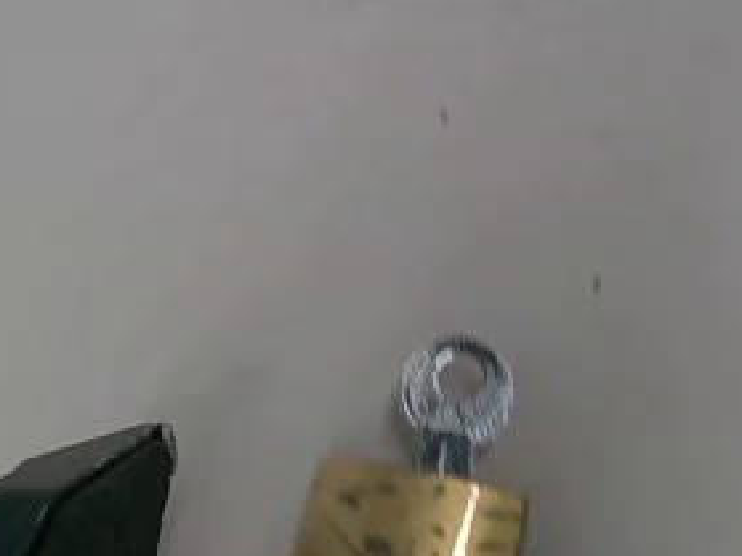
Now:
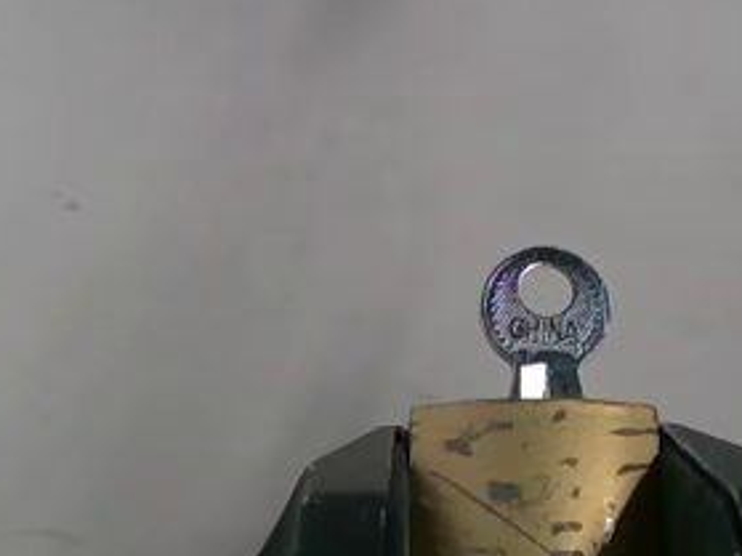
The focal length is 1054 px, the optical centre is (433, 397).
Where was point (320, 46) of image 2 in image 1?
out of view
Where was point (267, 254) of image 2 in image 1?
out of view
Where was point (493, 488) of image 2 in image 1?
moved
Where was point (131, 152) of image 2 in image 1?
[676, 160]
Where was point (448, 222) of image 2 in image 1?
out of view
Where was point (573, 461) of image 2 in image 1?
moved
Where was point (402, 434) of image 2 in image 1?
on the gripper
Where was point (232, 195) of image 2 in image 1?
out of view
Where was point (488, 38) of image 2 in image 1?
out of view
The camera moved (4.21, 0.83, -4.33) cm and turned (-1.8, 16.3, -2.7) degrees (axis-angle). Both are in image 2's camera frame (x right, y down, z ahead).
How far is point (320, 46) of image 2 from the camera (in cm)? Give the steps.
Same point in image 1: out of view, so can't triangulate
Depth ≈ 18.1 cm
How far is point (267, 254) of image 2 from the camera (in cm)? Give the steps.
Same point in image 1: out of view, so can't triangulate
Depth ≈ 16.5 cm
